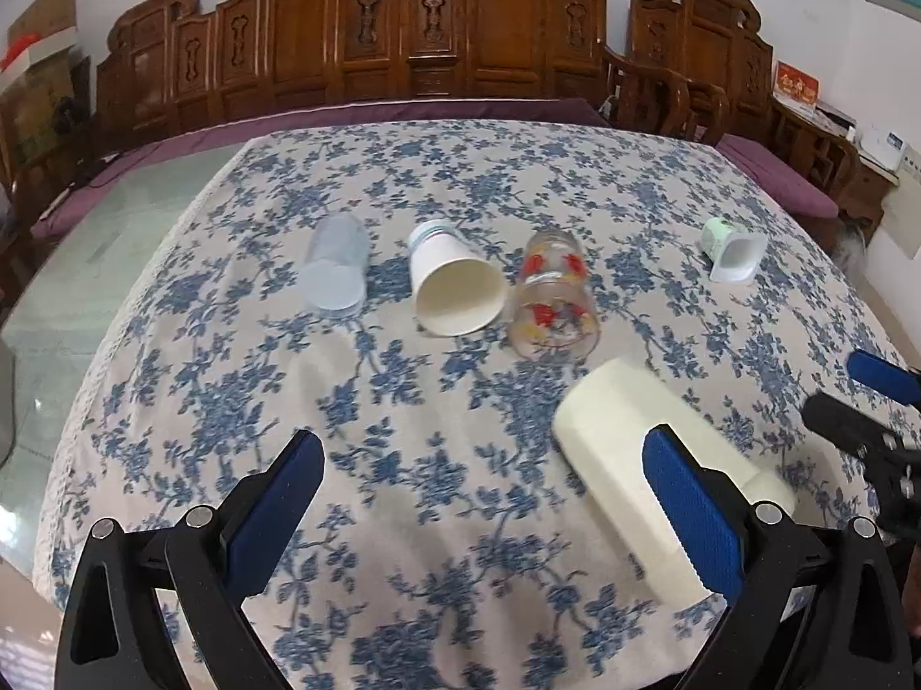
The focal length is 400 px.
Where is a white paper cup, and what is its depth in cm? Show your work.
Pixel: (453, 281)
Opposite edges: (411, 287), (496, 264)
Size in pixels = √((496 − 411)² + (287 − 264)²) = 88 px
Real size ≈ 6.2 cm
Distance from the camera = focal length × real size ÷ size in pixels = 400 × 6.2 ÷ 88 = 28.2 cm
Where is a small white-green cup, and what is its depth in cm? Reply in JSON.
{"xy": [734, 252], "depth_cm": 36.1}
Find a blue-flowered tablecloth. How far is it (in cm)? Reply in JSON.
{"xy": [421, 495], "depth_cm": 22.0}
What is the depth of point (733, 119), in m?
1.22
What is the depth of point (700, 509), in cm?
7.6
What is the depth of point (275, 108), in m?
1.11
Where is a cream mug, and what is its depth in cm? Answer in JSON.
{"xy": [621, 449], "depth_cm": 18.6}
